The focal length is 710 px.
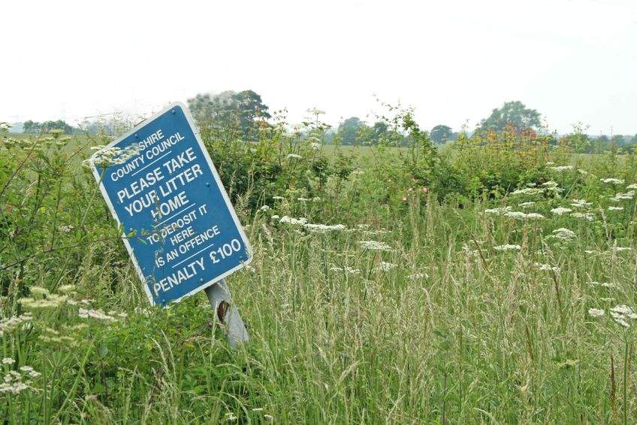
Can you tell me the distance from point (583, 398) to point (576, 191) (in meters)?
5.90

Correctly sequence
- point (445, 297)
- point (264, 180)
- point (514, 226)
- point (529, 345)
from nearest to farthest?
point (529, 345)
point (445, 297)
point (514, 226)
point (264, 180)

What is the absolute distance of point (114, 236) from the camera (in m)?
3.24

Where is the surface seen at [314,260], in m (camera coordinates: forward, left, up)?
(3.59, 0.02, -0.24)

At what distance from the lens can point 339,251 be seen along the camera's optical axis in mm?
6059

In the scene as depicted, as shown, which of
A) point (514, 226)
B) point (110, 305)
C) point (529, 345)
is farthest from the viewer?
point (514, 226)

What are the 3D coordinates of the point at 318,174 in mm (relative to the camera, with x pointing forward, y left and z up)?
(8047, -4, 433)

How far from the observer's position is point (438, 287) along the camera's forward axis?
3809 mm

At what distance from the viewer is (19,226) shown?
345cm

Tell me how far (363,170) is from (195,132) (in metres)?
5.84

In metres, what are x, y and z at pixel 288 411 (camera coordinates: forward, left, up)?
(2.70, 0.11, -0.75)

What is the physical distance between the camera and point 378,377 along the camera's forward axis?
296 centimetres

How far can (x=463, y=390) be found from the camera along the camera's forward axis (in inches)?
113

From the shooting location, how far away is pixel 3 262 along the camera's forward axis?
11.4 feet

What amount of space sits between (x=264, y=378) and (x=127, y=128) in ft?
16.4

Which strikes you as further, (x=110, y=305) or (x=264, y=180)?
(x=264, y=180)

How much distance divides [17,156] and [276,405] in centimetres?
288

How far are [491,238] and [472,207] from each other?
3.41 m

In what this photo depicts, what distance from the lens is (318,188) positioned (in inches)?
311

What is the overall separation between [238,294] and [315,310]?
1.37 meters

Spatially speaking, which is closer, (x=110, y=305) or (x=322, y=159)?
(x=110, y=305)

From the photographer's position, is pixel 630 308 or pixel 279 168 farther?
pixel 279 168

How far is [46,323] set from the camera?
2.27 m
